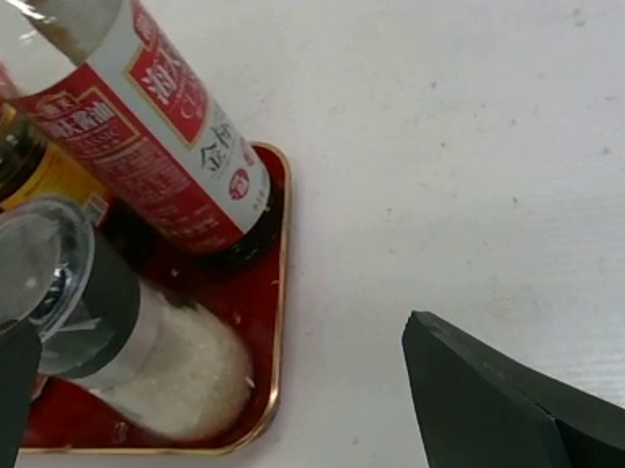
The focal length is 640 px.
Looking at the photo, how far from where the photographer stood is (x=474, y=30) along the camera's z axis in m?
0.364

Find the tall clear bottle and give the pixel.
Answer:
(124, 95)

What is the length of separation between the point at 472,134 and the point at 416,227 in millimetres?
57

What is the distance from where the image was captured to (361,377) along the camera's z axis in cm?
29.1

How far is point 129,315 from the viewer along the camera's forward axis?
22.3 cm

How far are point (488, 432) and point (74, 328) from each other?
141 millimetres

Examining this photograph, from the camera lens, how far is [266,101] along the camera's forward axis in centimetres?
39.4

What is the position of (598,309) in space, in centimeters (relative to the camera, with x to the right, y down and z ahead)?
(11.5, 3.0, 27.2)

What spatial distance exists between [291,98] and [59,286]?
0.226 meters

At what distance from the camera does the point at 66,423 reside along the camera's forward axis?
0.330 metres

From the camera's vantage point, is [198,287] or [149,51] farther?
[198,287]

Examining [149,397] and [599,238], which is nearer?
[149,397]

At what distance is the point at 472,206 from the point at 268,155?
0.109 metres

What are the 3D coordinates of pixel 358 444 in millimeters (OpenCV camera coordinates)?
(19, 90, 277)

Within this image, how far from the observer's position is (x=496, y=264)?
29.5 centimetres

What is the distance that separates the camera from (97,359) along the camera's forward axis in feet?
0.713

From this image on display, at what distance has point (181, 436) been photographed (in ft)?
0.921

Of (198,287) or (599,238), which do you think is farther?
(198,287)
